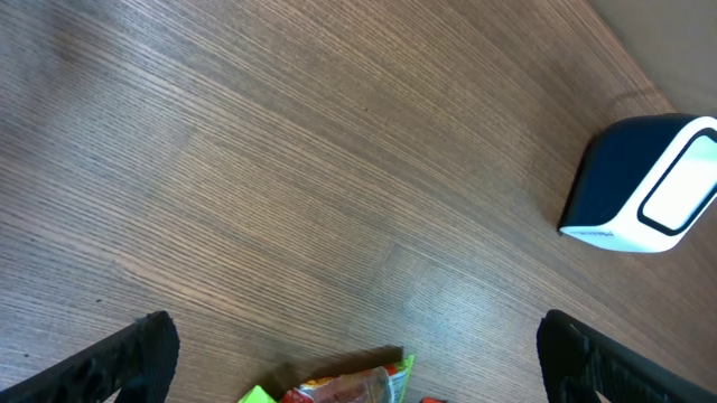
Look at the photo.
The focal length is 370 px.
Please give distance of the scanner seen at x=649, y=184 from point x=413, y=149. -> Somewhere around 0.183 m.
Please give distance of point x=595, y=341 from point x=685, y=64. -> Somewhere around 0.480 m.
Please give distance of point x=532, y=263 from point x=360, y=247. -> Somewhere around 0.179 m.
